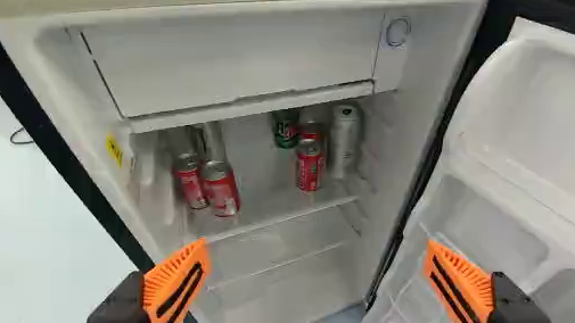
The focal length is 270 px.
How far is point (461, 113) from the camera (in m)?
0.286
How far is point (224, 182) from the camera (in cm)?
48.5
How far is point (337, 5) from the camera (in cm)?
23.7
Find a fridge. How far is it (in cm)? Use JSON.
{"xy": [509, 92], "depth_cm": 28.2}
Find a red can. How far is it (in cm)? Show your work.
Location: (219, 180)
Edge pixels: (213, 160), (227, 215)
Size in pixels = √((227 − 213)² + (215 − 160)²) = 57 px
Real size ≈ 10.7 cm
Distance = focal length × real size ÷ size in pixels = 270 × 10.7 ÷ 57 = 50.7 cm
